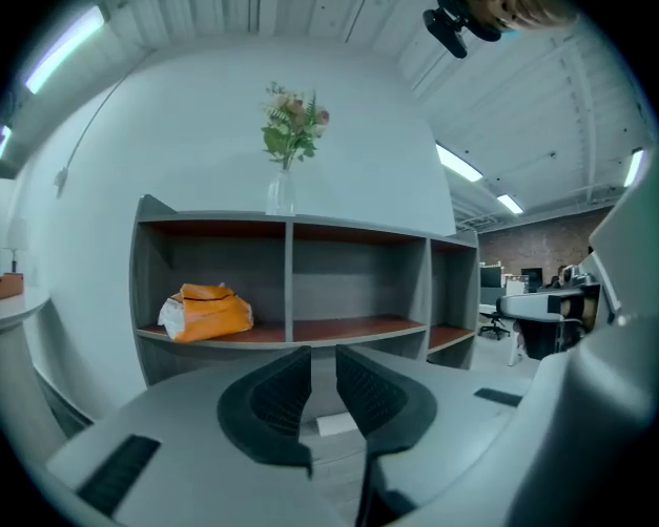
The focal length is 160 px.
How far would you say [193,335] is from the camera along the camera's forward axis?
189 mm

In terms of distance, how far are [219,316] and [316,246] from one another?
266 mm

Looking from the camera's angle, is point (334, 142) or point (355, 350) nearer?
point (355, 350)

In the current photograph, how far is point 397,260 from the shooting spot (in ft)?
1.437

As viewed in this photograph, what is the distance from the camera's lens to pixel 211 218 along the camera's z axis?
0.224 m

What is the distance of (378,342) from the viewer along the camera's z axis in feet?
1.370

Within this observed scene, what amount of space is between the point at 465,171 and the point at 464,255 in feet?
6.473

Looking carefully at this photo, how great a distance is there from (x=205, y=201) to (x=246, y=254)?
0.190 m

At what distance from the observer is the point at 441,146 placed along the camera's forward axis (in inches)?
47.77

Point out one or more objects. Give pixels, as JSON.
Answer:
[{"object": "white flat block", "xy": [335, 424]}]

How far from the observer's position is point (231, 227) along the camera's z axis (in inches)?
10.62

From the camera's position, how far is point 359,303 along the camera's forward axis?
42.0 cm

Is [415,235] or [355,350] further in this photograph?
[415,235]

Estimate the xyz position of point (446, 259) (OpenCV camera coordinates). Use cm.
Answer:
(43.7, -1.5, 51.6)

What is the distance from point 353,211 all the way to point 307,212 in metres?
0.133

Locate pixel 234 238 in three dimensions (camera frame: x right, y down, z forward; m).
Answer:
(-0.229, -0.060, 0.348)

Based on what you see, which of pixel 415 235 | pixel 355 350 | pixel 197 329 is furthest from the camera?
pixel 415 235

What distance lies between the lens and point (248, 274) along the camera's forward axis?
0.352 m
